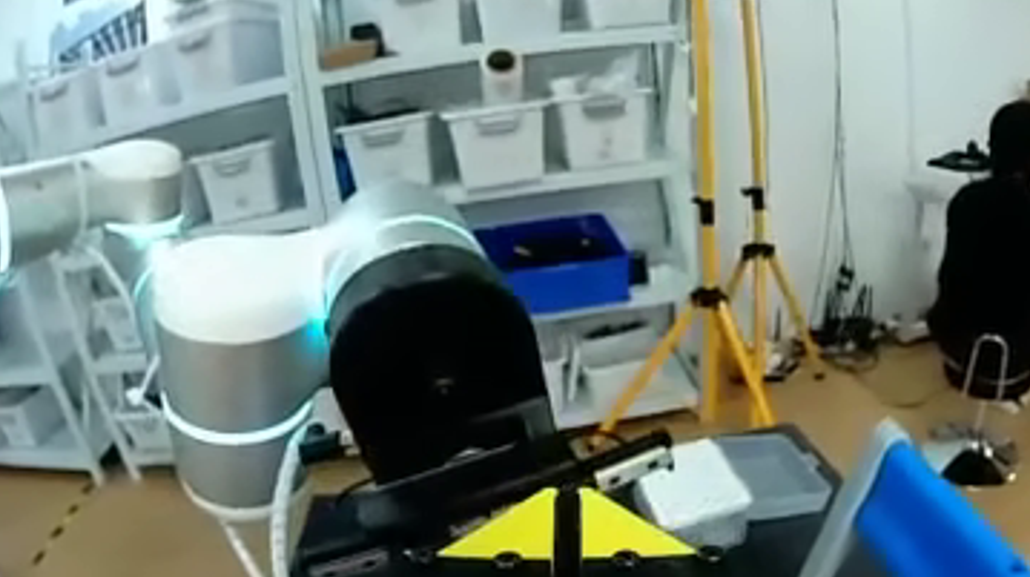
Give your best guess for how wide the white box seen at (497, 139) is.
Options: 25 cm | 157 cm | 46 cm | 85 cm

25 cm

